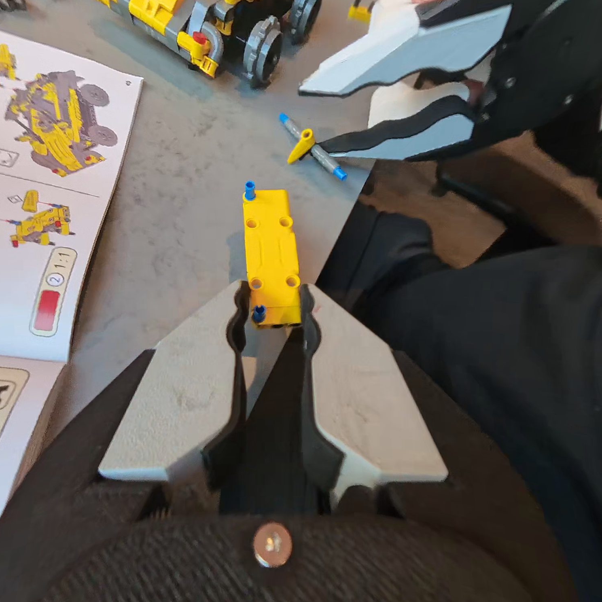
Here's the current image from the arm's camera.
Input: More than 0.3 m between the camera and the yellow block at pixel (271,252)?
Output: No
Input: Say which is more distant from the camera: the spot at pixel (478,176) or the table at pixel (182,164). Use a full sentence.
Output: Comparing how far the spot at pixel (478,176) and the table at pixel (182,164) are from the camera, the farther is the spot at pixel (478,176).
